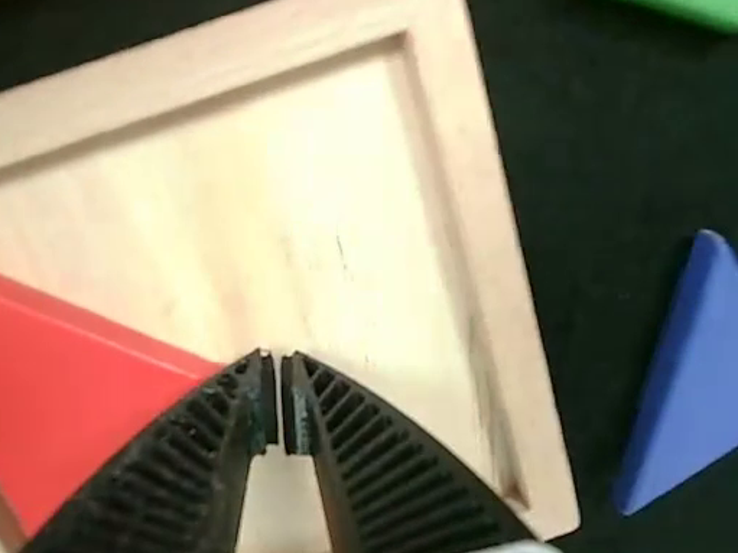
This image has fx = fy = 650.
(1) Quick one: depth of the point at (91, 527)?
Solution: 84 millimeters
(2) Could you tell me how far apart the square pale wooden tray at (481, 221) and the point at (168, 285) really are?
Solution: 60 millimeters
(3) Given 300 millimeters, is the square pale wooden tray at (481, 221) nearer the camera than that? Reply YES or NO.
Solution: YES
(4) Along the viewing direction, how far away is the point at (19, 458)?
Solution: 124 millimeters
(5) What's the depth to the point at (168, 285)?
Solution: 122 millimeters
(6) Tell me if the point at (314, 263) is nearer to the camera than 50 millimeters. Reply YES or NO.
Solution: NO
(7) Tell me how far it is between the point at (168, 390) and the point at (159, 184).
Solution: 39 millimeters
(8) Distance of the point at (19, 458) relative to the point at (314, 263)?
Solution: 69 millimeters
